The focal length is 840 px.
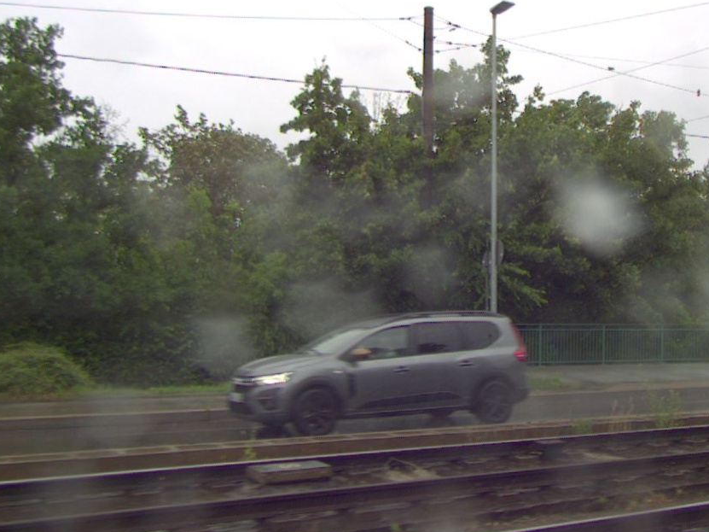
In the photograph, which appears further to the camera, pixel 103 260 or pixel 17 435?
pixel 103 260

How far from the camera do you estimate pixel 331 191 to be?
84.8ft

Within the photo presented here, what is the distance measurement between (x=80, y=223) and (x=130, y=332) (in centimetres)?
300

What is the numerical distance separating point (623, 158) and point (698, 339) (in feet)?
26.3

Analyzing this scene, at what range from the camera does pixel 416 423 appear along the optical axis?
34.1 feet

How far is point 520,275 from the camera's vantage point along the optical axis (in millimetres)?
25677

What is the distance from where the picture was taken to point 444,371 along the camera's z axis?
12.0 meters

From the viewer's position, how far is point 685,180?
1057 inches

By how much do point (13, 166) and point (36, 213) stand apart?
390 cm

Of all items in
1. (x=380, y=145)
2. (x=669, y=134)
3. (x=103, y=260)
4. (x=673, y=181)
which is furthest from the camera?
(x=669, y=134)

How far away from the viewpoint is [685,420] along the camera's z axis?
409 inches

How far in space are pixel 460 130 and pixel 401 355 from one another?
55.8ft

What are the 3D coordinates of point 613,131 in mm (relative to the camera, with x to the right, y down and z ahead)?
(9261, -4595, 29753)

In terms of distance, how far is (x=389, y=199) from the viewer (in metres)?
24.8

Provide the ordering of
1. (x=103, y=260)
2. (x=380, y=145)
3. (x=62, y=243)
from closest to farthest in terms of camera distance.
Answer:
1. (x=103, y=260)
2. (x=62, y=243)
3. (x=380, y=145)

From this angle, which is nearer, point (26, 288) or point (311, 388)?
point (311, 388)

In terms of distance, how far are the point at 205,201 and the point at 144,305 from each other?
11.7 metres

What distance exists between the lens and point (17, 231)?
838 inches

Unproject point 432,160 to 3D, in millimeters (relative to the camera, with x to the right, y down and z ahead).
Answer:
(2432, -3087, 25869)

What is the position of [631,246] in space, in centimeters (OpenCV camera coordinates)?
(967, -67, 2872)

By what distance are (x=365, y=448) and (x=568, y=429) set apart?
3340 mm

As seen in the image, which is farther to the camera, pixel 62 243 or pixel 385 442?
pixel 62 243

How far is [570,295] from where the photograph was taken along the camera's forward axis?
29911 millimetres
